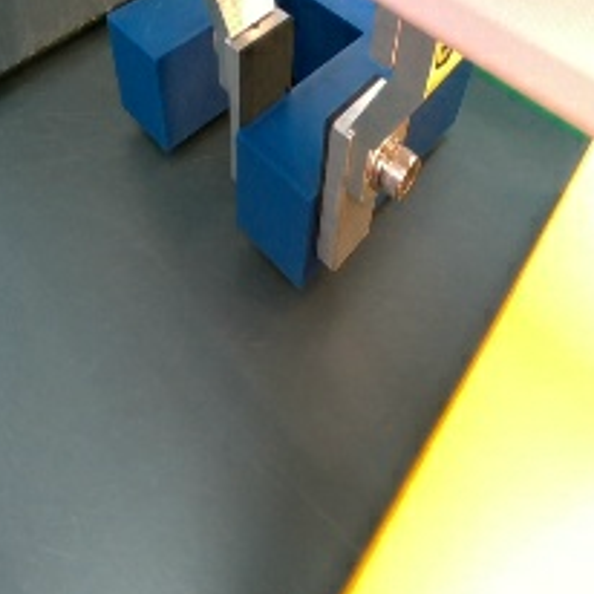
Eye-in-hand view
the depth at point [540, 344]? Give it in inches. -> 4.4
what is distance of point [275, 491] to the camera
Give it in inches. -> 4.9
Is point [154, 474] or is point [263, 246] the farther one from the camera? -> point [263, 246]
